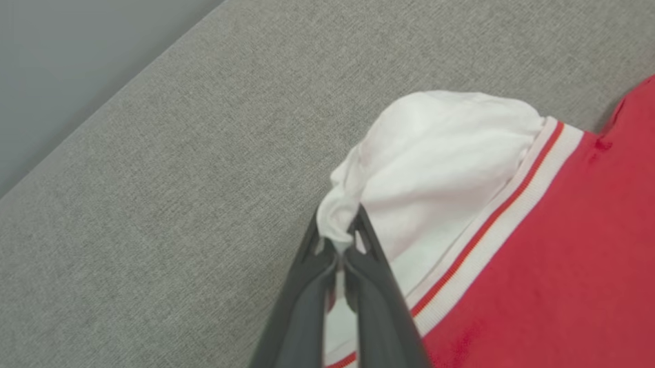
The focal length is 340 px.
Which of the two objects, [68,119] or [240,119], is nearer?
[240,119]

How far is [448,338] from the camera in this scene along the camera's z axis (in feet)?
0.485

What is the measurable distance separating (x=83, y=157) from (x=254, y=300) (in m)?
0.148

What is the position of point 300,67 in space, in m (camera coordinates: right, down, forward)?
(-0.015, -0.069, 0.199)

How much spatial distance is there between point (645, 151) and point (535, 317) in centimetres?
10.0

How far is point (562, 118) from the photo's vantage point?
17.2 centimetres

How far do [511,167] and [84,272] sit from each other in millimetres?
229

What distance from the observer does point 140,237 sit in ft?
0.599

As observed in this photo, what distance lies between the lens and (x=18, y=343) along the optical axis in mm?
177

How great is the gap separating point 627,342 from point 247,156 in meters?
0.205

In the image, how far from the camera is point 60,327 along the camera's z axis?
0.176 m

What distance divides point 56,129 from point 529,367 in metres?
0.544

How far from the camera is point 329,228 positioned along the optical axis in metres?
0.089

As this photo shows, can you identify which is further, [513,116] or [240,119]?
[240,119]

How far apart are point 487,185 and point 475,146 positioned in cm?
1.9

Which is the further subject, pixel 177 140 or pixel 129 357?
pixel 177 140

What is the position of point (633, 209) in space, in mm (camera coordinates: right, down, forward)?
(148, 12, 157)

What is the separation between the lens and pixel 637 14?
7.19 inches

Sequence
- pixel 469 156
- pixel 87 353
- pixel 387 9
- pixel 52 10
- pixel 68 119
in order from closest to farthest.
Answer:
pixel 469 156
pixel 87 353
pixel 387 9
pixel 52 10
pixel 68 119

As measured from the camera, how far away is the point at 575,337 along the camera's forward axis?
0.486 ft

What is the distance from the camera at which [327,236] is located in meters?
0.088

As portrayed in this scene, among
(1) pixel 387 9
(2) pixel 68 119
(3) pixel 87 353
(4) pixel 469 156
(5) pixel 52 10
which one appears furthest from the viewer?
(2) pixel 68 119

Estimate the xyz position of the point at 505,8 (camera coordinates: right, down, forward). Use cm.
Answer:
(10.3, -10.2, 19.2)
